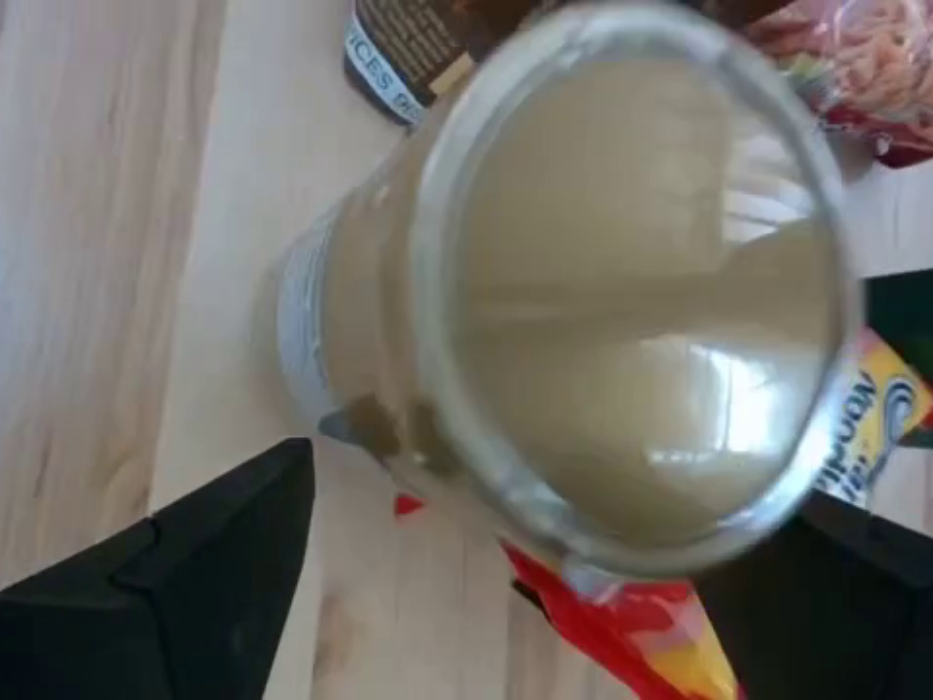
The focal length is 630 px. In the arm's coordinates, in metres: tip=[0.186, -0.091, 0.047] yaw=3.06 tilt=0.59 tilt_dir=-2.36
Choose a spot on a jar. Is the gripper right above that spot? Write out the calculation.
Jar: at (593, 292)
Where the gripper would land: (388, 447)
Error right in the picture ≈ -0.015 m, ignoring height (the point only appears right of the landing spot because of the viewpoint)
Error up in the picture ≈ 0.022 m
Picture right, in the arm's axes = (cos(yaw), sin(yaw)) = (cos(3.06), sin(3.06)) = (-0.997, 0.082)
Picture up, in the arm's axes = (-sin(yaw), cos(yaw)) = (-0.082, -0.997)
Move = error right × picture right + error up × picture up = -0.015 × (-0.997, 0.082) + 0.022 × (-0.082, -0.997) = (0.013, -0.023) m
New position = tip + move = (0.186, -0.091) + (0.013, -0.023) = (0.199, -0.114) m
Distance to move = √(0.013² + (-0.023)²) = 0.026 m
Lined up (within 0.02 m)? 0.026 ≥ 0.02, so no
